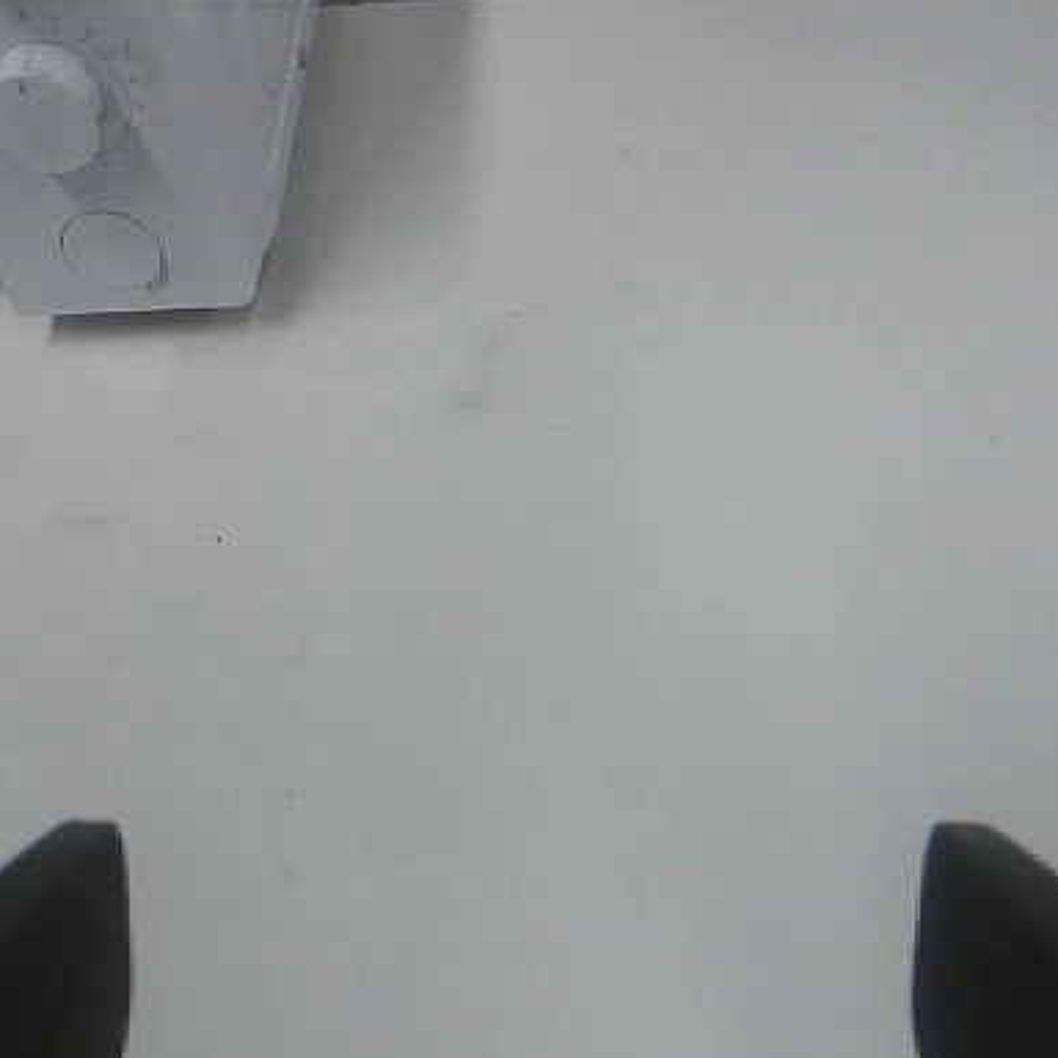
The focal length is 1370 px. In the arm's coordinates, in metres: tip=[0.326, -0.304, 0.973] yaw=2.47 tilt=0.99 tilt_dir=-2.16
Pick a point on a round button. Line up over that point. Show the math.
Round button: pixel (45, 103)
Spot straight below the gripper: below the picture
Error right in the picture ≈ -0.164 m
Error up in the picture ≈ 0.325 m
Picture right, in the arm's axes = (cos(yaw), sin(yaw)) = (cos(2.47), sin(2.47)) = (-0.783, 0.622)
Picture up, in the arm's axes = (-sin(yaw), cos(yaw)) = (-0.622, -0.783)
Move = error right × picture right + error up × picture up = -0.164 × (-0.783, 0.622) + 0.325 × (-0.622, -0.783) = (-0.074, -0.356) m
New position = tip + move = (0.326, -0.304) + (-0.074, -0.356) = (0.252, -0.660) m
Length of the move = √((-0.074)² + (-0.356)²) = 0.364 m
Lined up before the move (within 0.02 m)? 0.364 ≥ 0.02, so no
